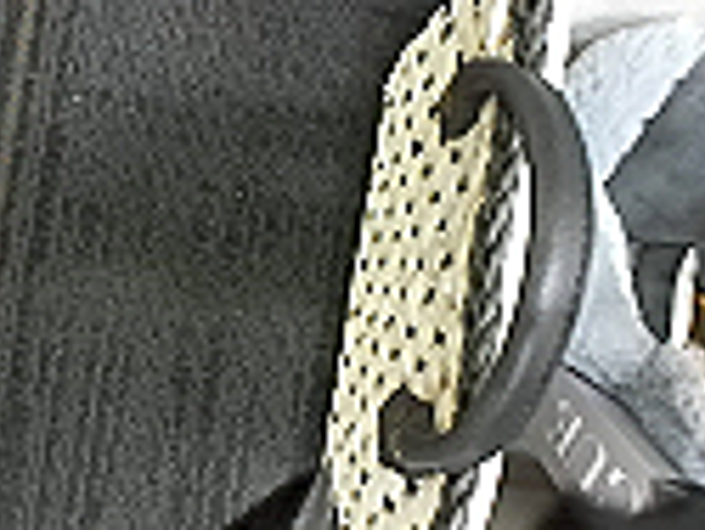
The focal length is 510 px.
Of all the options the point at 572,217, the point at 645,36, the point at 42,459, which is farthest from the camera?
the point at 42,459

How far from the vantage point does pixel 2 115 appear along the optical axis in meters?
0.284

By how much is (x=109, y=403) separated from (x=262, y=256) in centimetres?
11.7

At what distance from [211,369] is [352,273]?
0.337ft

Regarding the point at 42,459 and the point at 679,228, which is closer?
the point at 679,228

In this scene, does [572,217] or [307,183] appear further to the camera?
[307,183]

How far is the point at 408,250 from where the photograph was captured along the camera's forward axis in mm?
237

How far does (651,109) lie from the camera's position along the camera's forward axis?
20.9 centimetres

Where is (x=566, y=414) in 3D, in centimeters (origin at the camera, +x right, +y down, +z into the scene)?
(10.1, 7.0, 22.9)

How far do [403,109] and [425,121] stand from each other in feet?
0.122

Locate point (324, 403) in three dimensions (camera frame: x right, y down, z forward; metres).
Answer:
(-0.017, 0.088, 0.320)

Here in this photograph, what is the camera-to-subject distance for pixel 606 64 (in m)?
0.210

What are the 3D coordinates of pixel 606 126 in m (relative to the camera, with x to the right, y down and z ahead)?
(0.111, -0.061, 0.214)

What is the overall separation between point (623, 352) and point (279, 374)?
0.638 ft

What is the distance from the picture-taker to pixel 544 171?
11.2 cm

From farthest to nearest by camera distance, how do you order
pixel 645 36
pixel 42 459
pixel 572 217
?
1. pixel 42 459
2. pixel 645 36
3. pixel 572 217

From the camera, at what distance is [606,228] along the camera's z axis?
0.750 ft

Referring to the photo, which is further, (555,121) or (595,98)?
(595,98)

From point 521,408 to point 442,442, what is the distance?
0.035 metres

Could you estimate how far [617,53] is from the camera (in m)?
0.208

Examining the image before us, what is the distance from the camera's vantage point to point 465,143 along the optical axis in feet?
0.638

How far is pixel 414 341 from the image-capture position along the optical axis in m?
0.213

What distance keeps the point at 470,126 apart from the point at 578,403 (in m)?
0.137
